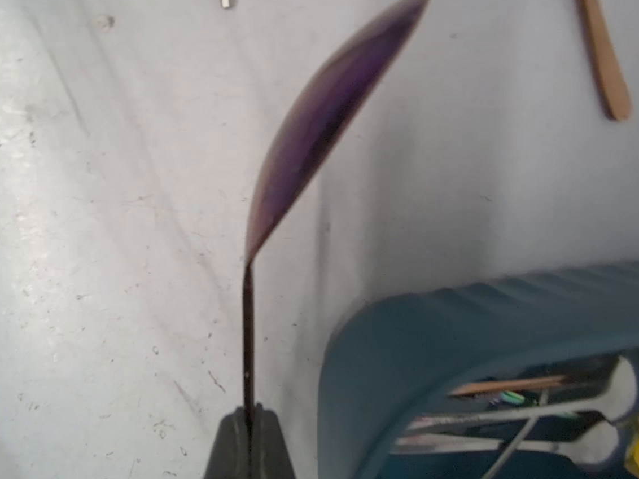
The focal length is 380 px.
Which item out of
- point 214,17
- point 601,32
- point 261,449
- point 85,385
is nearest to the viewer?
point 261,449

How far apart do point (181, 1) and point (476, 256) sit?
0.517 ft

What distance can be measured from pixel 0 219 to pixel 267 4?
0.122 meters

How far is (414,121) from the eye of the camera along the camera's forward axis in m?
0.160

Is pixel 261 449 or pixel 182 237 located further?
pixel 182 237

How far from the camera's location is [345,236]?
16.5cm

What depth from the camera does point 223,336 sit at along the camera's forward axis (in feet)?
0.528

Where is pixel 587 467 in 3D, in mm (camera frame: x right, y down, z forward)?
(140, 114, 242)

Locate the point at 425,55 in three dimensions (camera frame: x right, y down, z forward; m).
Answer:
(0.039, -0.067, 0.154)

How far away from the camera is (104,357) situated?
0.147 meters

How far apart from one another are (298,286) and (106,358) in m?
0.085

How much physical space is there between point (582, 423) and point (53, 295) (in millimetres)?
257

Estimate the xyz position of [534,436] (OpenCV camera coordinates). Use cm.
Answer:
(10.5, 9.2, 22.1)

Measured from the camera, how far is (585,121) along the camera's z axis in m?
0.185

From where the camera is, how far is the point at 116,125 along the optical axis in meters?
0.124

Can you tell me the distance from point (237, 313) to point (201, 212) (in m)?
0.044

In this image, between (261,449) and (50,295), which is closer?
(261,449)

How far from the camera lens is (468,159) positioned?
0.567 feet

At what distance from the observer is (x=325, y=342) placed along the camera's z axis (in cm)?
17.7

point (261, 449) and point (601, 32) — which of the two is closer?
point (261, 449)

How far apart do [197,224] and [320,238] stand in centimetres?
5.1

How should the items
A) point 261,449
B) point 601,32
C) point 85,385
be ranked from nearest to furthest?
point 261,449, point 85,385, point 601,32

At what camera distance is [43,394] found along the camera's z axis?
0.469ft
